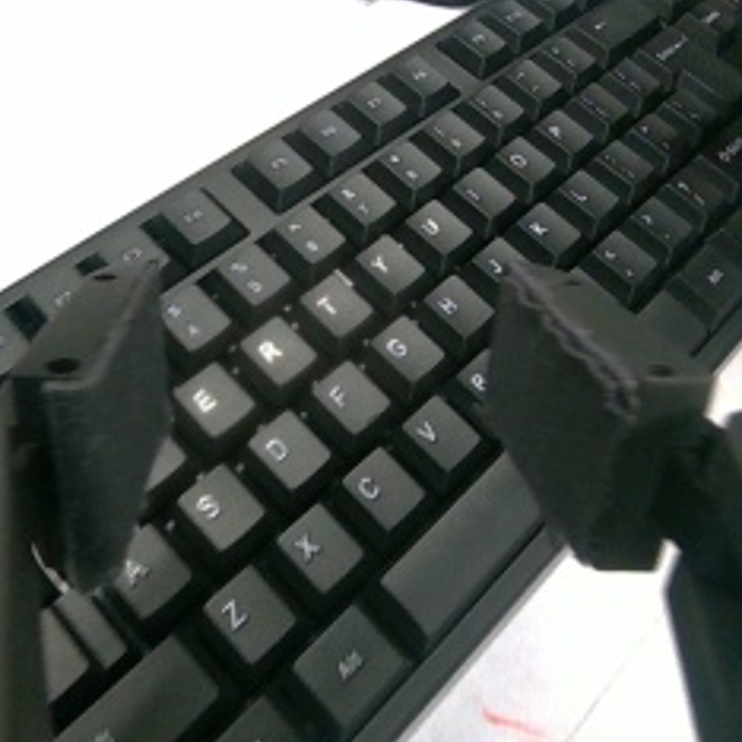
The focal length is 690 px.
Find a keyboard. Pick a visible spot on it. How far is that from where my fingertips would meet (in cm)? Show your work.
Where the fingertips would meet: at (312, 347), depth ~ 10.8 cm
Keyboard: at (569, 137), depth ~ 19.7 cm
Forward = object depth - fingertip depth = 19.7 - 10.8 = 8.9 cm
Right of the fingertips ~ 7.8 cm
Down from the fingertips ~ -6.4 cm
Straight-line distance = sqrt(forward**2 + right**2 + down**2) = sqrt(8.9**2 + 7.8**2 + (-6.4)**2) = 13.5 cm
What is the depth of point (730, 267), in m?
0.18
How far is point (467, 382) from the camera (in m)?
0.16
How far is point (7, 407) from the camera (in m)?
0.08
